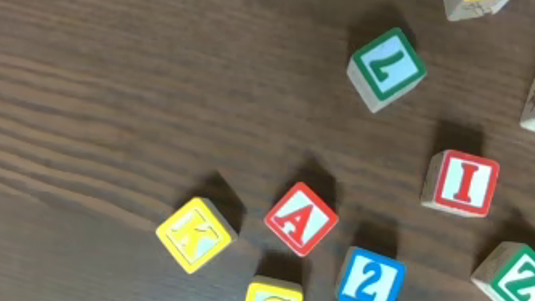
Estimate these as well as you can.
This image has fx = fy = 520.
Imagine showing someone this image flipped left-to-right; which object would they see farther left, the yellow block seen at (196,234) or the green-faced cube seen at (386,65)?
the green-faced cube
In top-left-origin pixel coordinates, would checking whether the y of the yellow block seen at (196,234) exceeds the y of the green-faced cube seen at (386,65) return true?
yes
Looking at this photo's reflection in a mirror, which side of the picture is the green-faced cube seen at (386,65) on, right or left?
left
